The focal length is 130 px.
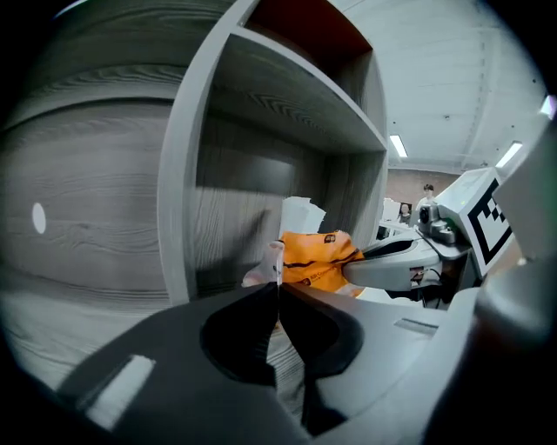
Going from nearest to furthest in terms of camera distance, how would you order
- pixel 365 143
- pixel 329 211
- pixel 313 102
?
pixel 313 102, pixel 365 143, pixel 329 211

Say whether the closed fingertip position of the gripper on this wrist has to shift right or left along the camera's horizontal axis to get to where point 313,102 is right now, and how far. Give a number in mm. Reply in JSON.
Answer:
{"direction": "right", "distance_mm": 28}

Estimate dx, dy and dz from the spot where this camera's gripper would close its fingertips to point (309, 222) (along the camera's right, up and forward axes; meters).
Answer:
(0.030, 0.051, 0.048)

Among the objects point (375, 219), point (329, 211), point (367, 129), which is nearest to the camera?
point (367, 129)

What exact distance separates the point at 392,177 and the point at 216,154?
5.11 metres

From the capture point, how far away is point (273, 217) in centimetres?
23.3

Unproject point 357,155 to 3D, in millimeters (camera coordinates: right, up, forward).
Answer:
(147, 121, 208)

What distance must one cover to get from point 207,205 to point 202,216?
0.69 inches

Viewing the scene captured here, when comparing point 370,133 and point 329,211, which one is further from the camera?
point 329,211

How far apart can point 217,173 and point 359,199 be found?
0.24 meters

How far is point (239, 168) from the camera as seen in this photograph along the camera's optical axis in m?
0.18

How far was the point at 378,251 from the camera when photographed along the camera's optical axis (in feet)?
0.48

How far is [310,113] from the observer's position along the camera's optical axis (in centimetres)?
12.6

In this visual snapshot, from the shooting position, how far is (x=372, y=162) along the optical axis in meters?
0.19

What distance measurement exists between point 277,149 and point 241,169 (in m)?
0.07

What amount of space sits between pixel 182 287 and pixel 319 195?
27.7 cm

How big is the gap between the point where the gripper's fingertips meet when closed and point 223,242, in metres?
0.13

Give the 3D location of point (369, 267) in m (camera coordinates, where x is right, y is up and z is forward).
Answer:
(0.092, -0.048, 0.113)

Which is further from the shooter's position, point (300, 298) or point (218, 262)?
point (218, 262)

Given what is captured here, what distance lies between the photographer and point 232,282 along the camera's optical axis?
0.708 ft

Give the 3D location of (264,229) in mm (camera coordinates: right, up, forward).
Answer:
(-25, -17, 228)

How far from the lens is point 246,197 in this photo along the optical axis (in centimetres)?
19.8

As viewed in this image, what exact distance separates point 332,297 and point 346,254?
0.08 m

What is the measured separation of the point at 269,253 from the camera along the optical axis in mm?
122

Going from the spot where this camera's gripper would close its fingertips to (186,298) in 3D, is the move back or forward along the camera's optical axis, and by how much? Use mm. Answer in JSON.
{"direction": "back", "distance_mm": 46}

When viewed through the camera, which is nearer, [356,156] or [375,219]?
[375,219]

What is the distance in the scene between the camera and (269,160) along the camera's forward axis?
0.20m
